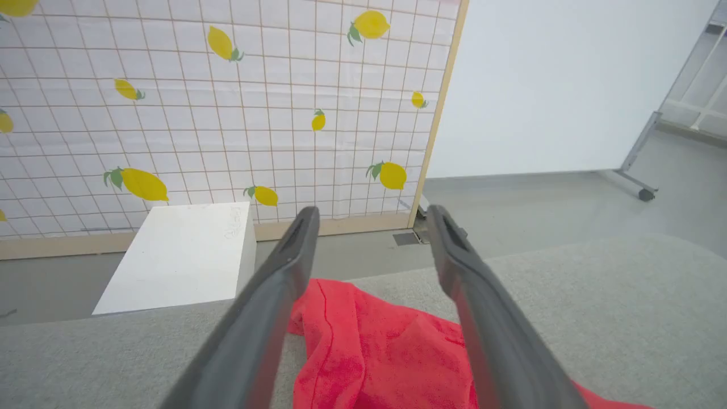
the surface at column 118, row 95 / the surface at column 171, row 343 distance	20.6 inches
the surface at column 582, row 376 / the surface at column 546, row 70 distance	39.8 inches
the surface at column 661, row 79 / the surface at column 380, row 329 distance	62.5 inches
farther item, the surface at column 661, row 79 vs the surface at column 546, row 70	the surface at column 661, row 79
